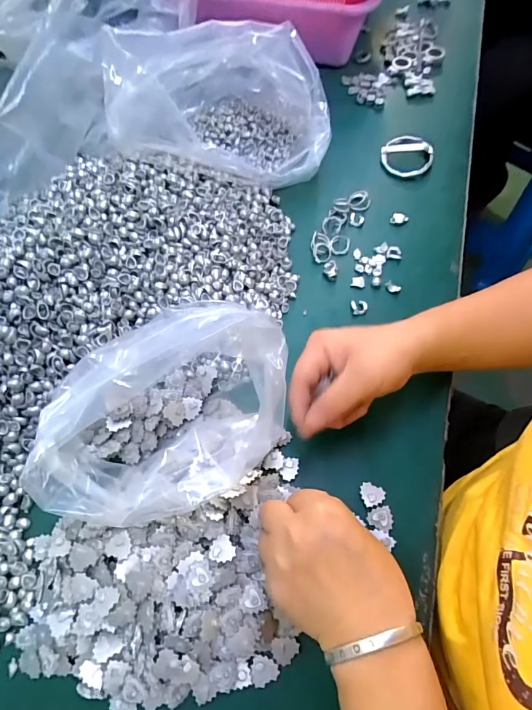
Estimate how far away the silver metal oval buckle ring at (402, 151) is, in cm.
47.9
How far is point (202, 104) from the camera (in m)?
0.402
